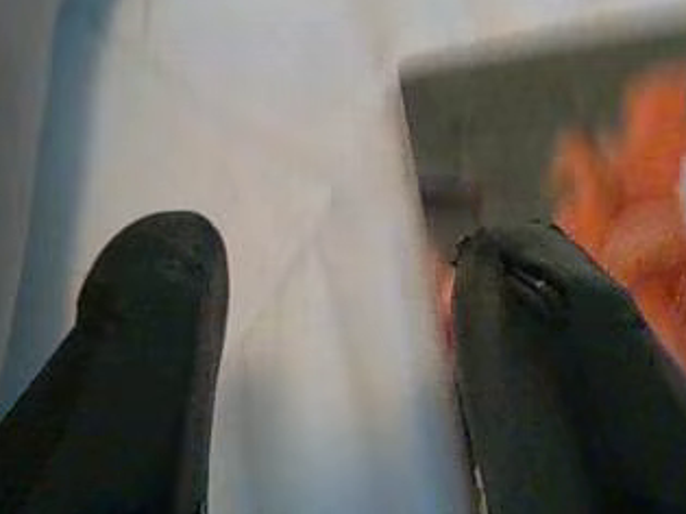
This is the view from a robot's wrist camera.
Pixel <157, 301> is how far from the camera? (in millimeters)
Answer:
Looks like 79 millimeters.
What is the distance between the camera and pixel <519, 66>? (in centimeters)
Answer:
Its depth is about 20.2 centimeters.
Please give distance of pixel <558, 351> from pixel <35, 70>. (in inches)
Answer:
roughly 5.7 inches
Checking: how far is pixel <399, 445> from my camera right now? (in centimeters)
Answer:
Looks like 18.6 centimeters.
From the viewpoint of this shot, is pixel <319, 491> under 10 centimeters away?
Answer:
no
